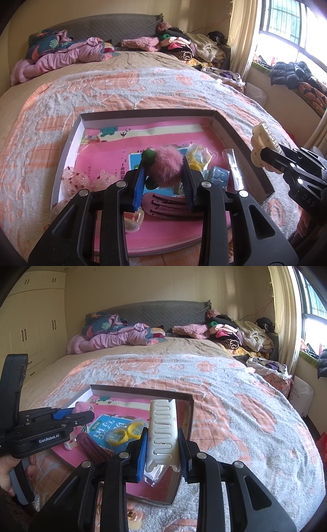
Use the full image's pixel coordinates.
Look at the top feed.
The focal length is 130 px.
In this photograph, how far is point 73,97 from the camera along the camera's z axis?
1.059 ft

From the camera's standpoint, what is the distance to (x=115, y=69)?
2.004ft

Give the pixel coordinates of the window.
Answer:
(290,26)

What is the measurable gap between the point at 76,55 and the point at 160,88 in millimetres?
927

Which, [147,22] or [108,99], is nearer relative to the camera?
[108,99]

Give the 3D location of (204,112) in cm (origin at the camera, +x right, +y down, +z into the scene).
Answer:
(9.3, -4.0, 27.4)

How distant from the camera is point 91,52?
738 mm

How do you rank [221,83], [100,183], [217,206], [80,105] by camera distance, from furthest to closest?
[221,83] > [80,105] > [100,183] > [217,206]

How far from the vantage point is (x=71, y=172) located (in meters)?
0.131

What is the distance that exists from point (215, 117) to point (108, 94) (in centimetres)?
30.5

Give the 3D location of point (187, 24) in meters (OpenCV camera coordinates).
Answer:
(0.436, -1.920, 1.651)

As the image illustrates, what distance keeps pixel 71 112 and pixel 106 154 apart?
18.3 cm

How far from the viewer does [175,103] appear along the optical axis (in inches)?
13.83

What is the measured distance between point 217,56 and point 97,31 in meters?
1.672

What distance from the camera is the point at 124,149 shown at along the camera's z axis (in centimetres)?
20.3

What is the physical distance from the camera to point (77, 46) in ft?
2.307

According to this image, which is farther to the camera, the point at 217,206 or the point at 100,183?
the point at 100,183

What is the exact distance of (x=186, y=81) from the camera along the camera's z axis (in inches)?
21.13
